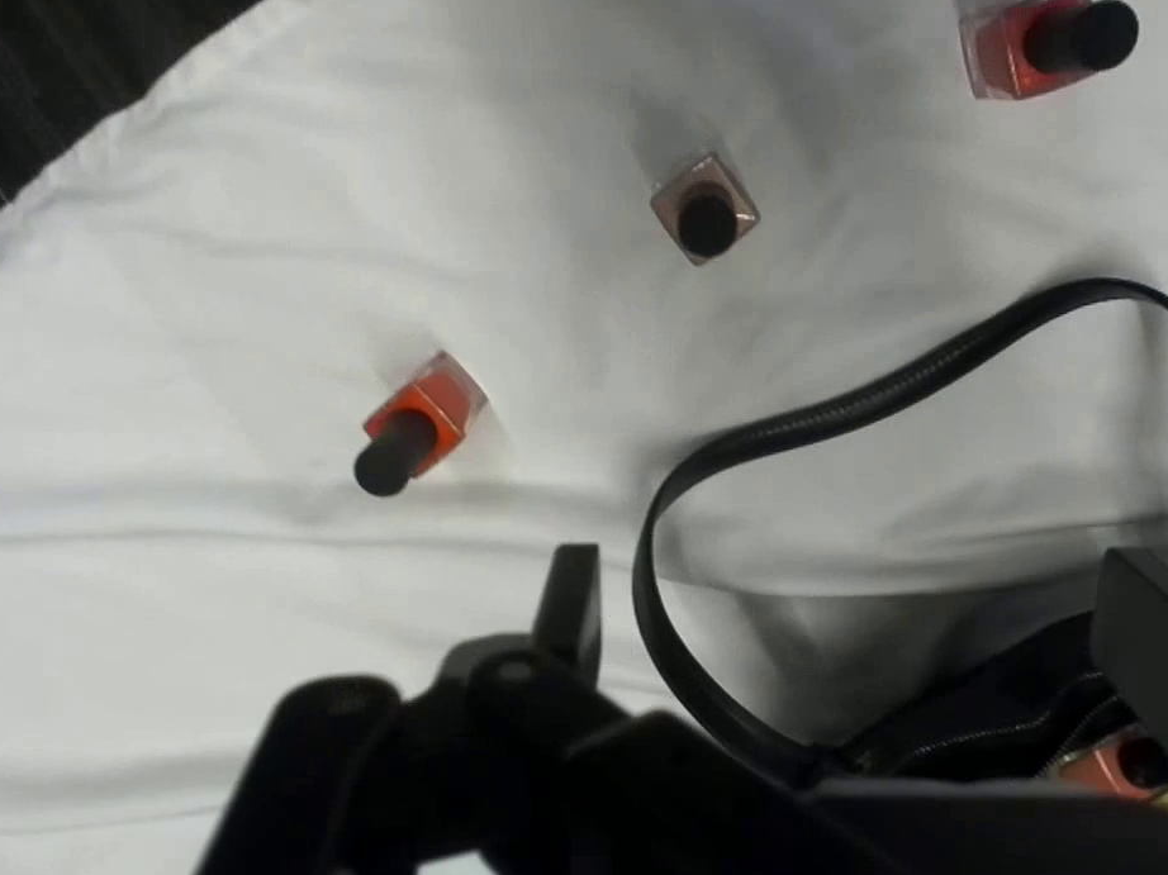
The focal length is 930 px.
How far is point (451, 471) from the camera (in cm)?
37.1
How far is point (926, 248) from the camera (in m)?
0.337
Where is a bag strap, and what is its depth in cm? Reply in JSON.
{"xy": [808, 426], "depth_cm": 35.9}
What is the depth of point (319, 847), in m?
0.085
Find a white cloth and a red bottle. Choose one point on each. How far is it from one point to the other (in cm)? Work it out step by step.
White cloth: at (359, 200), depth ≈ 33.2 cm
Red bottle: at (421, 422), depth ≈ 31.5 cm
Gap in the image plane ≈ 8.4 cm
Depth gap = 33.2 - 31.5 = 1.7 cm
Distance = sqrt(gap in the image plane^2 + depth gap^2) = sqrt(8.4^2 + 1.7^2) = 8.6 cm
